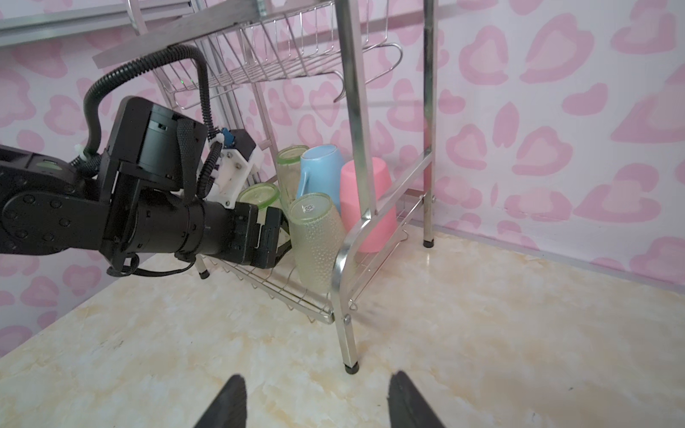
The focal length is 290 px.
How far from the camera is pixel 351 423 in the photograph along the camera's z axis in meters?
0.28

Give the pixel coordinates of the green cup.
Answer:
[259, 195]

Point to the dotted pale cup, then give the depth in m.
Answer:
(315, 243), 0.318 m

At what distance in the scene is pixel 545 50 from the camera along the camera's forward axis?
35.4cm

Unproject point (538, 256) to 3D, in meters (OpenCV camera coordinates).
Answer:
(0.268, 0.057, 0.424)

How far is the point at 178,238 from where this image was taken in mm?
258

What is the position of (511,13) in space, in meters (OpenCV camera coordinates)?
(0.189, -0.213, 0.356)

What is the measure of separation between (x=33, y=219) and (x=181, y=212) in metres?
0.10

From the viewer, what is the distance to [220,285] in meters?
0.46

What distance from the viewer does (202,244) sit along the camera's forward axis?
0.28m

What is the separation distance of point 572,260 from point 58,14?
2.766ft

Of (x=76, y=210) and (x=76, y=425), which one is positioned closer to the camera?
(x=76, y=210)

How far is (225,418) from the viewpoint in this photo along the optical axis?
0.228 feet

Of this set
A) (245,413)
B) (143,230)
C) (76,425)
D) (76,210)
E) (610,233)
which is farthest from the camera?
(610,233)

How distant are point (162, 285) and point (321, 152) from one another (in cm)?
36.3

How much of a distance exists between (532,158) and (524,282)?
0.15 m

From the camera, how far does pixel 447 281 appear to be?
410mm

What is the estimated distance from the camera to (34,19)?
40.4 centimetres

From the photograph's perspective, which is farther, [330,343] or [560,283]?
[560,283]
